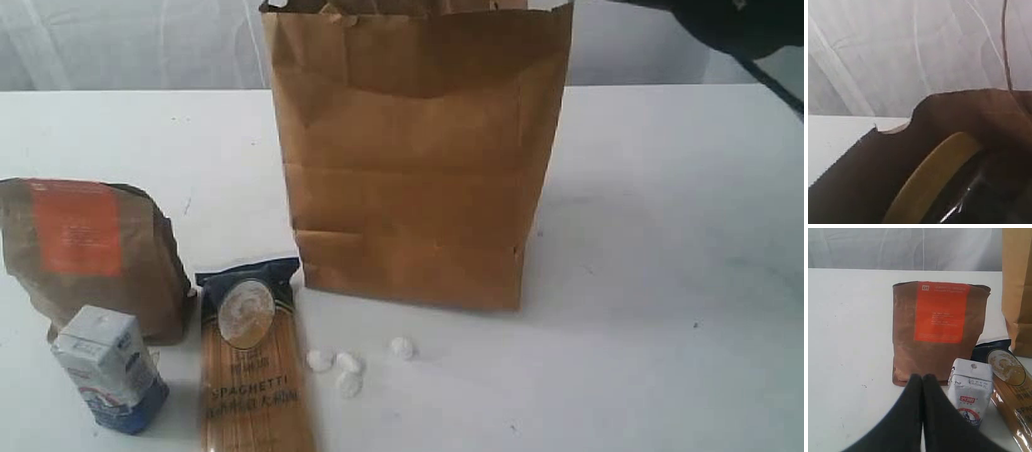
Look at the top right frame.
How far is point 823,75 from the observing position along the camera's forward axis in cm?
97.5

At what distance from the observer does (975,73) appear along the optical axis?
2.521ft

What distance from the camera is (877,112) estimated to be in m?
0.97

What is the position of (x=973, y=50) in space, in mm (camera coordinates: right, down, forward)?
(80, -92, 735)

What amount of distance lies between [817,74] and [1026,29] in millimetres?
471

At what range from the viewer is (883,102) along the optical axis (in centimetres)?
94.4

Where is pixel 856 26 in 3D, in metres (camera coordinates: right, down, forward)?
(-0.105, -0.140, 0.826)

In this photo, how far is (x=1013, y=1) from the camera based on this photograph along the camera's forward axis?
636 millimetres

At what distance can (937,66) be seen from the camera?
31.52 inches

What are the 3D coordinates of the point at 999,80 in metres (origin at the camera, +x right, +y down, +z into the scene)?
(0.121, -0.047, 0.755)

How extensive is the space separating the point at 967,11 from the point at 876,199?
0.45 metres

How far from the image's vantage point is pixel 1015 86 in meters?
0.75

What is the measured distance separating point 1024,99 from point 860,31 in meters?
0.61

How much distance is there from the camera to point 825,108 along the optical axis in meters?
1.06

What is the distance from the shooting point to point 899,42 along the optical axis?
802mm

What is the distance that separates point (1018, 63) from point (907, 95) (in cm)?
24.8

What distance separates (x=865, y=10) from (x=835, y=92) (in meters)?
0.26
